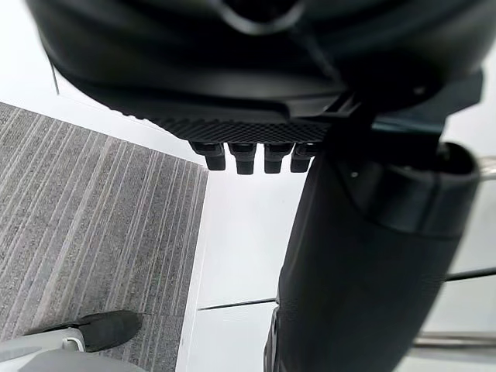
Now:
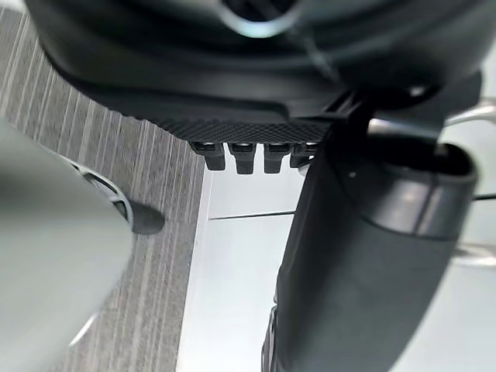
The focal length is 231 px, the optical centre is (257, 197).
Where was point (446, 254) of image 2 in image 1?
on the gripper
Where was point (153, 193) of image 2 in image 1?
[138, 282]
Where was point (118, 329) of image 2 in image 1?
out of view
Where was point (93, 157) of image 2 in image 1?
[78, 246]
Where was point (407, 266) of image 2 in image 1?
moved
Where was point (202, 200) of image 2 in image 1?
[191, 286]
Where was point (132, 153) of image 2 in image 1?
[120, 239]
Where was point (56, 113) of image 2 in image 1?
[48, 203]
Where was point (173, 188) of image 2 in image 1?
[161, 275]
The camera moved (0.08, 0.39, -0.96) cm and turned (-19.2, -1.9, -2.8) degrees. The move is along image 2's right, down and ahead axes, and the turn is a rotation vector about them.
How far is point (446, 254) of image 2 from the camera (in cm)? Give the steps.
In image 1: it moves with the camera, so can't triangulate
Depth ≈ 4.5 cm
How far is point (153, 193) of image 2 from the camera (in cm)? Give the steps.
In image 1: (138, 282)
Lens distortion: small
With the camera's turn undone = (138, 282) rotated by (19.2, 1.9, 2.8) degrees = (152, 195)
Disparity in y = 195 - 193 = 2 px, too small to triangulate
Depth ≈ 57.8 cm
